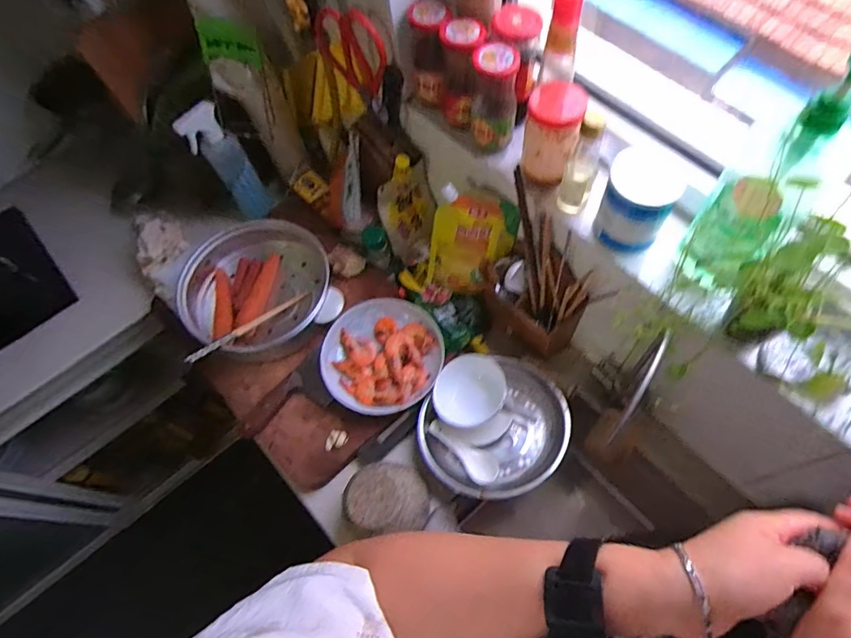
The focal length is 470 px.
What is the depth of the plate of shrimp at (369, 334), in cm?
79.4
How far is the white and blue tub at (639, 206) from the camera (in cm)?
58.2
